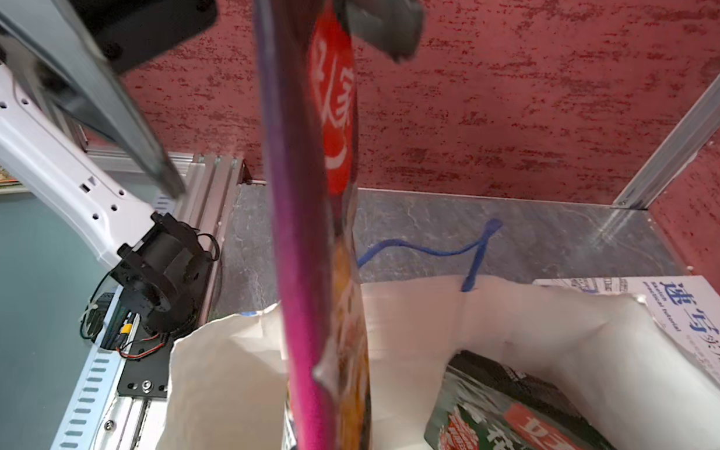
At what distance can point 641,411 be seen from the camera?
255 mm

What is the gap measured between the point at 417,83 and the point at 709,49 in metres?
0.393

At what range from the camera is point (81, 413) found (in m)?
0.386

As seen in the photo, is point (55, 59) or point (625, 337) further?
point (625, 337)

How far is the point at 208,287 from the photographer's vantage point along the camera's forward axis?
51.3 centimetres

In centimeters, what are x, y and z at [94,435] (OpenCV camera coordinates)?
(-28.3, 20.9, 37.5)

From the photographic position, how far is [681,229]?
717 mm

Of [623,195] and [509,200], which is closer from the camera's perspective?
[509,200]

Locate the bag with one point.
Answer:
[217,414]

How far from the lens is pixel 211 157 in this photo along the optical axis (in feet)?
2.238

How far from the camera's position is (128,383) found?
0.408m

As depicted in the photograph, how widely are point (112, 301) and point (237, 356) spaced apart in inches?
13.87

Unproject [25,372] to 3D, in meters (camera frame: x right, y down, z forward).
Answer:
(-0.390, 0.160, 0.403)

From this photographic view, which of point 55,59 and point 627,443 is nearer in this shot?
point 55,59

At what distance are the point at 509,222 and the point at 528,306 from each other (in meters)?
0.431

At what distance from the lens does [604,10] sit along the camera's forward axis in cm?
56.7

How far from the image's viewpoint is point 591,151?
726mm

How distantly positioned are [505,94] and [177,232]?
514mm
